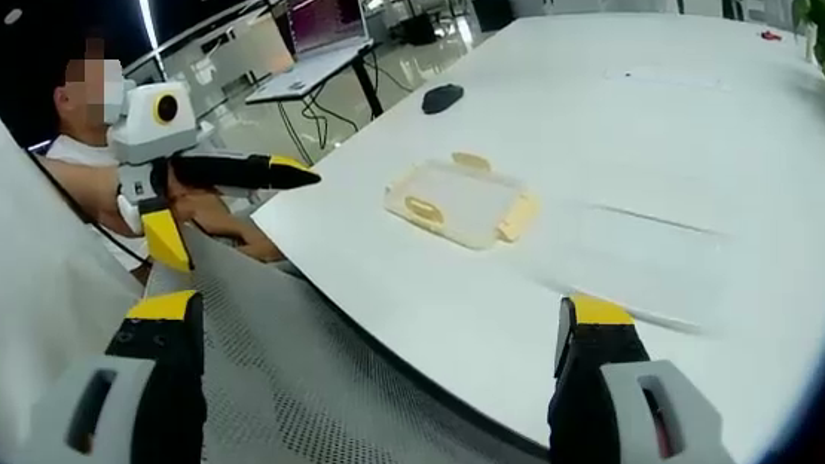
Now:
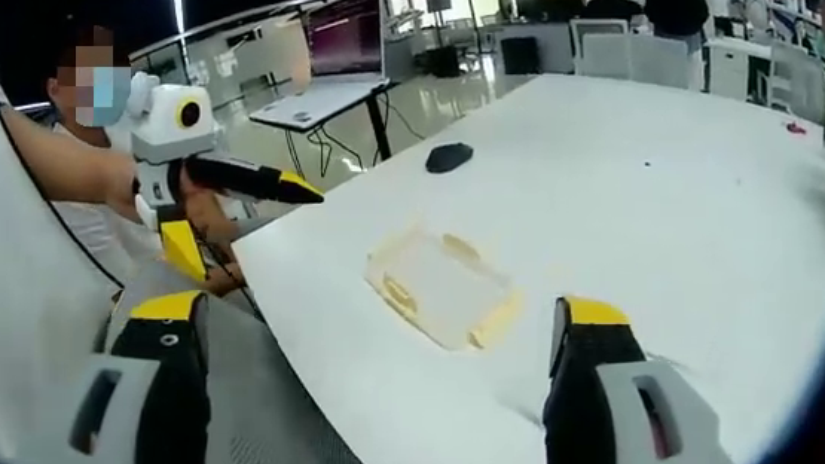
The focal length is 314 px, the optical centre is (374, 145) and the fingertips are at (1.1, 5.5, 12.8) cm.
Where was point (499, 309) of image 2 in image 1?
[520, 204]
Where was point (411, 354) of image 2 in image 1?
[445, 260]
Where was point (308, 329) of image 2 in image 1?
[341, 264]
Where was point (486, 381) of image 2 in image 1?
[519, 268]
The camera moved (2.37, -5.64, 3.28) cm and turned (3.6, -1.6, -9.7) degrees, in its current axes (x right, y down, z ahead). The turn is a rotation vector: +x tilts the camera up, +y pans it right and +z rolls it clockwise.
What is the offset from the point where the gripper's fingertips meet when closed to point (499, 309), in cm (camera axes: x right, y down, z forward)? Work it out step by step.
Match in image 1: (520, 204)
Lens distortion: too large to triangulate
Depth ≈ 27.5 cm
Right of the camera ≈ 13.0 cm
Down from the camera ≈ 17.1 cm
From the fingertips = (right, down, depth) − fingertips = (13.0, 17.1, 27.5) − (1.1, 5.5, 12.8) = (11.9, 11.6, 14.7) cm
Would closing now pinch that exact spot? no
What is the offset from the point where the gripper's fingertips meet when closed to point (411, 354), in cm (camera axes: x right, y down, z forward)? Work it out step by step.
Match in image 1: (445, 260)
Lens distortion: too large to triangulate
Depth ≈ 25.5 cm
Right of the camera ≈ 3.5 cm
Down from the camera ≈ 20.4 cm
From the fingertips = (right, down, depth) − fingertips = (3.5, 20.4, 25.5) − (1.1, 5.5, 12.8) = (2.4, 14.9, 12.7) cm
Would closing now pinch that exact spot? no
